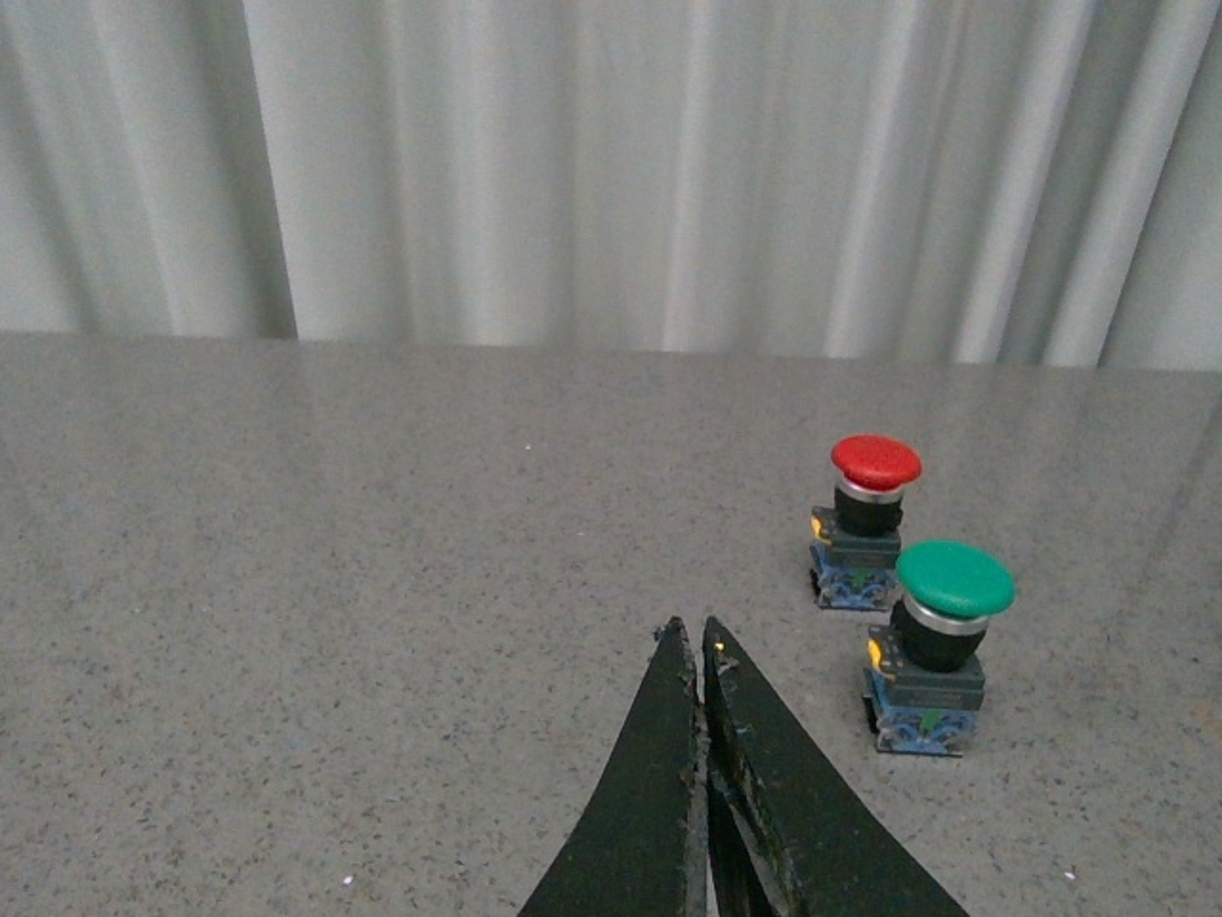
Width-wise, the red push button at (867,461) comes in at 3.6 centimetres.
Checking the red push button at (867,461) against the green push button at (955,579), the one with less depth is the green push button.
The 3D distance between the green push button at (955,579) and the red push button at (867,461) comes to 8.4 centimetres.
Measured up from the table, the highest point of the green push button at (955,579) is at 7.7 centimetres.
